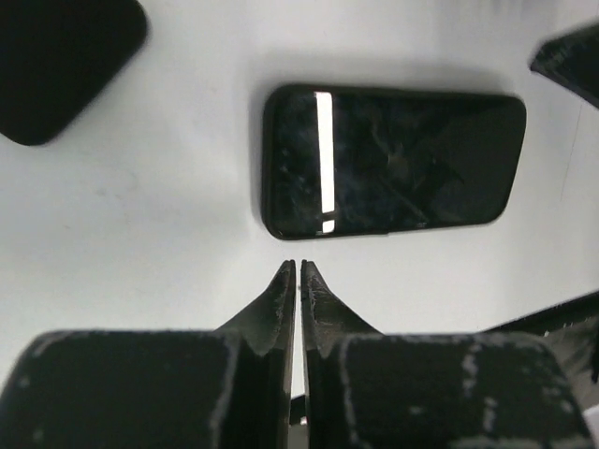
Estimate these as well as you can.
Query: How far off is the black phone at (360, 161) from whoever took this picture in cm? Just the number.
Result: 18.2
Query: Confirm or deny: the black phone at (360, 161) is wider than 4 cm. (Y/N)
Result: Y
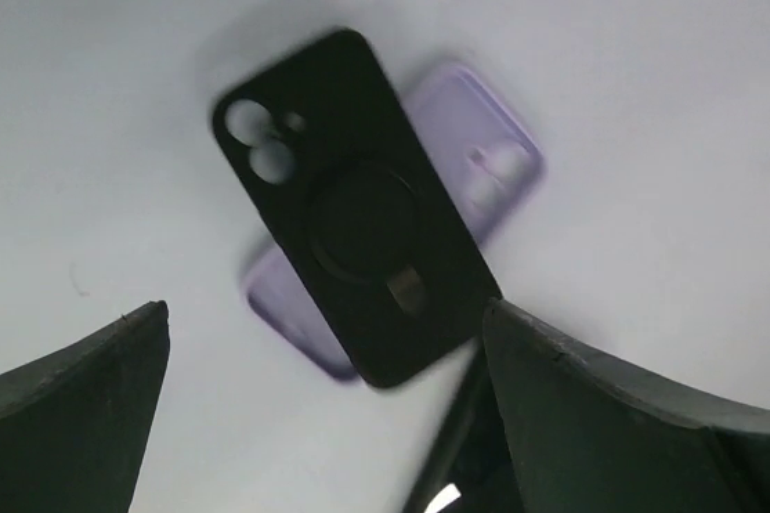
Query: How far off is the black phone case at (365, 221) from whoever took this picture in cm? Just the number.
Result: 23.4
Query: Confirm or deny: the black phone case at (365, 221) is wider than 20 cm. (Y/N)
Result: N
